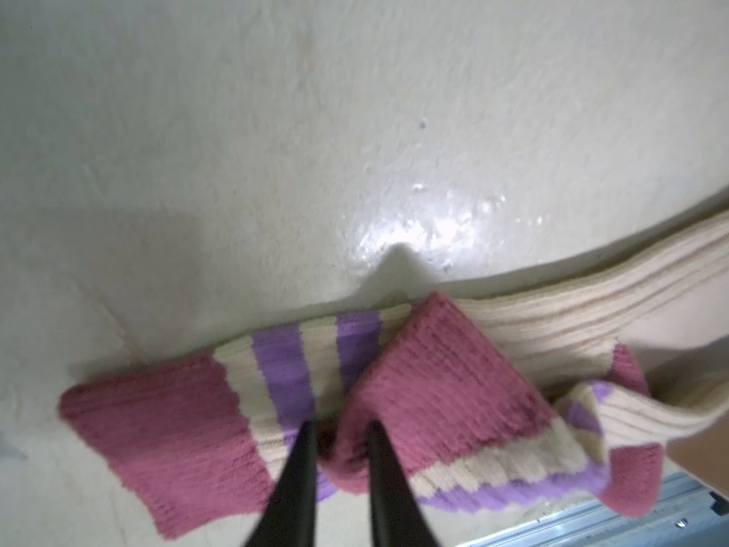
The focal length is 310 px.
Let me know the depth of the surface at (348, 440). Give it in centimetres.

8.8 centimetres

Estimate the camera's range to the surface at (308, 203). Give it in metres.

0.069 metres

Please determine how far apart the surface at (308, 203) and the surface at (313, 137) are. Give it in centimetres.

1.3 centimetres

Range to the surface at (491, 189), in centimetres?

7.9 centimetres

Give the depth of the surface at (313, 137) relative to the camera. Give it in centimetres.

6.3 centimetres

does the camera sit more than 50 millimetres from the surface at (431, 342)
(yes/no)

yes

